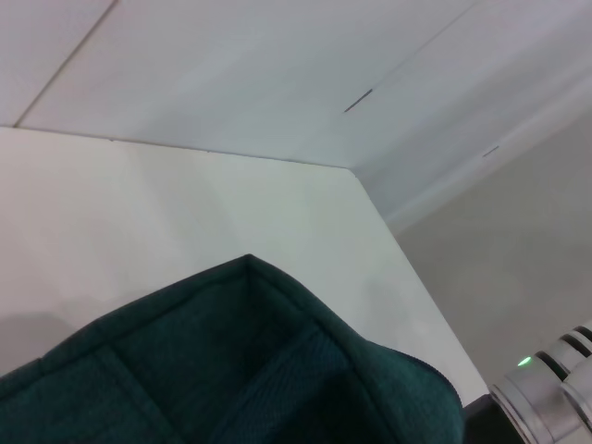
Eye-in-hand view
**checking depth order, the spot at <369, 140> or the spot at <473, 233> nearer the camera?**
The spot at <369, 140>.

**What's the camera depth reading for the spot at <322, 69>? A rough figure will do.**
Approximately 22 in.

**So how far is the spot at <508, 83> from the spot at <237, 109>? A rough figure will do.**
Approximately 20 in.

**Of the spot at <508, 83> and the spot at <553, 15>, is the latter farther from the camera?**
No.

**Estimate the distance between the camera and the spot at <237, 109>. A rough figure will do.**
Approximately 21 in.

